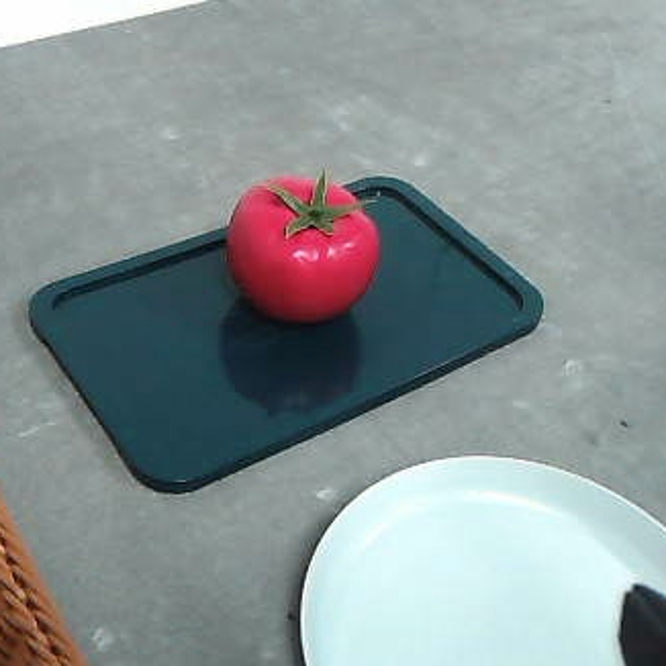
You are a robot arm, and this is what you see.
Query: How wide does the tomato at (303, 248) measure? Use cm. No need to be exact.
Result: 8 cm
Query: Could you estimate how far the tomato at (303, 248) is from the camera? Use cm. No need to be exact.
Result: 48 cm
